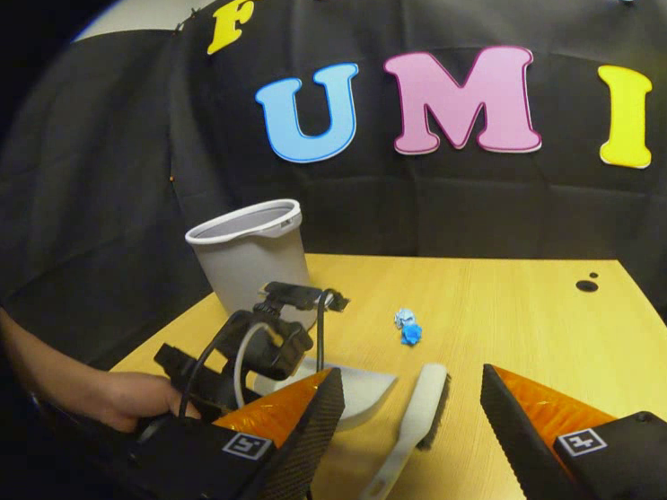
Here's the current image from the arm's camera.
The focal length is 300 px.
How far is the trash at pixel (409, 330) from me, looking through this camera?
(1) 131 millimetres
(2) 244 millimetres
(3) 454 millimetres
(3) 454 millimetres
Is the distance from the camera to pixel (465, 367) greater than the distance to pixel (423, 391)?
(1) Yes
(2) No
(1) Yes
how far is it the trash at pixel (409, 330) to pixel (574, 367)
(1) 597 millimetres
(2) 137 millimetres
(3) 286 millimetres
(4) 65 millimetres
(3) 286 millimetres
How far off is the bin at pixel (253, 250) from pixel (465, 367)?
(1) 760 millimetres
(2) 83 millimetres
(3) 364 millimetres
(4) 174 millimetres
(3) 364 millimetres
